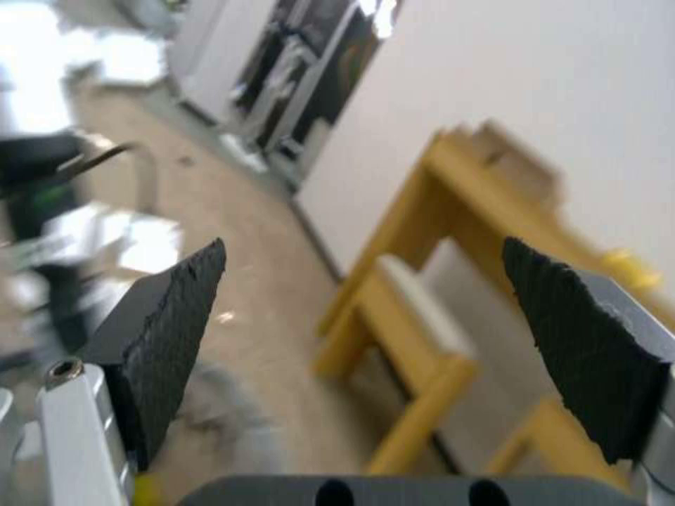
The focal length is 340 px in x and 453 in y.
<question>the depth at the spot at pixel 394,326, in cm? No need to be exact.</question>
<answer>That's 82 centimeters.</answer>
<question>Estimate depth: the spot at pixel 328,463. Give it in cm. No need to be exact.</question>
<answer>Close to 81 centimeters.</answer>
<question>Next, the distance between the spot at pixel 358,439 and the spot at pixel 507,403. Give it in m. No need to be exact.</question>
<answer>They're about 0.56 meters apart.</answer>
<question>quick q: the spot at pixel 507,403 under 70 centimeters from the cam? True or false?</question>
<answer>False.</answer>
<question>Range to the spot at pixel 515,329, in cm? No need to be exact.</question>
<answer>Approximately 118 centimeters.</answer>
